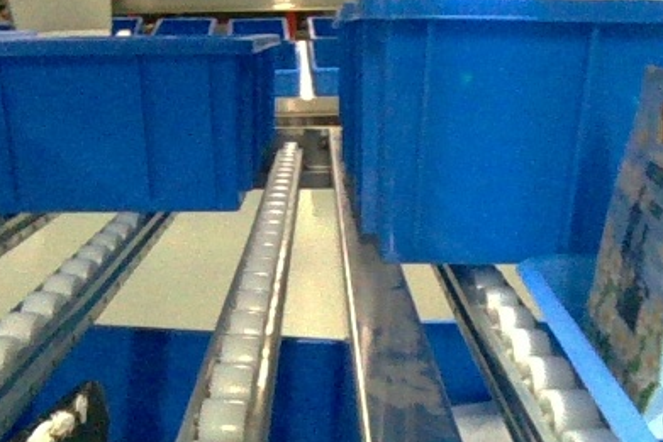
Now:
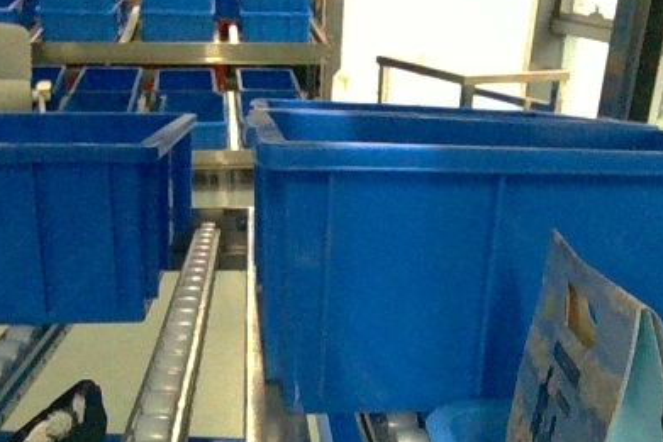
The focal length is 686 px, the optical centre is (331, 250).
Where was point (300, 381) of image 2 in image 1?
[396, 230]
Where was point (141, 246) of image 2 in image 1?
[236, 140]
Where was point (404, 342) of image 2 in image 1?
[495, 195]
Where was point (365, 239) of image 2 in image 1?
[461, 91]
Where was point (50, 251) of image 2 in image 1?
[154, 142]
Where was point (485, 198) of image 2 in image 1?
[578, 52]
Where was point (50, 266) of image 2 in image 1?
[154, 157]
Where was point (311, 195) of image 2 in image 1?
[410, 47]
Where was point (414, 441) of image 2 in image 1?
[502, 294]
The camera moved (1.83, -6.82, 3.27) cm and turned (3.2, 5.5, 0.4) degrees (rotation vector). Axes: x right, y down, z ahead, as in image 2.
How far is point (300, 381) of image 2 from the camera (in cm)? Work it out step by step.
Same point in image 1: (396, 230)
Lens distortion: small
Without the rotation = (396, 230) rotated by (-3.2, -5.5, -0.4) degrees = (330, 268)
Shift in y = 268 - 381 = -113 px
Pixels from centre = 268 - 250 = 18 px
Depth = (focal length * move down - pixels from centre * move ahead) / shift = (686 * (-6.82) - 18 * 3.27) / (-113) = (-4678.52 - 58.86) / (-113) = -4737.38 / (-113) = 41.9 cm
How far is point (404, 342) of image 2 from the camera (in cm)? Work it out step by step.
Same point in image 1: (495, 195)
Lens distortion: small
Without the rotation = (495, 195) rotated by (-3.2, -5.5, -0.4) degrees = (426, 233)
Shift in y = 233 - 342 = -109 px
Pixels from centre = 233 - 250 = -17 px
Depth = (focal length * move down - pixels from centre * move ahead) / shift = (686 * (-6.82) - (-17) * 3.27) / (-109) = (-4678.52 - (-55.59)) / (-109) = -4622.93 / (-109) = 42.4 cm
